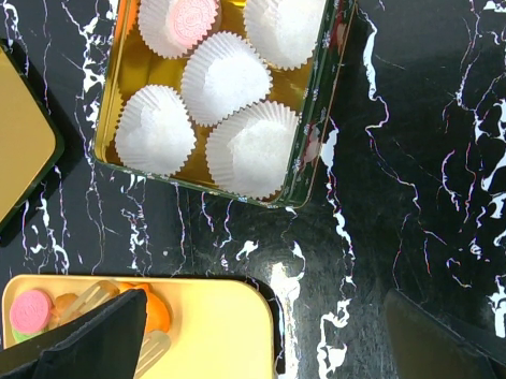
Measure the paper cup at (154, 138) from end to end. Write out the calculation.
Physical size ~ 7.0 cm
Opposite edges: (145, 172), (170, 87)
Size in the image = sqrt((170 - 145)**2 + (172 - 87)**2) = 89 px
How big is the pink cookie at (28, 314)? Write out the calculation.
Physical size ~ 4.5 cm
Opposite edges: (20, 332), (41, 291)
Size in the image = sqrt((41 - 20)**2 + (332 - 291)**2) = 46 px
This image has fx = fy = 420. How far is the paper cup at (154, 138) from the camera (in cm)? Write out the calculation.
Depth = focal length * physical size / size in the image = 420 * 7.0 / 89 = 33.0 cm
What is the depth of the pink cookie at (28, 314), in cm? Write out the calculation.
Depth = focal length * physical size / size in the image = 420 * 4.5 / 46 = 41.1 cm
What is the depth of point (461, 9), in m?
0.279
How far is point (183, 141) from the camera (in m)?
0.327
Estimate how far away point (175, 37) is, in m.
0.331
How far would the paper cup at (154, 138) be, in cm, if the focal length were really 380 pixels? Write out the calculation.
Depth = focal length * physical size / size in the image = 380 * 7.0 / 89 = 29.9 cm
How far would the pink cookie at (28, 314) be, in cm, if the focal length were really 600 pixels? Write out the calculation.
Depth = focal length * physical size / size in the image = 600 * 4.5 / 46 = 58.7 cm
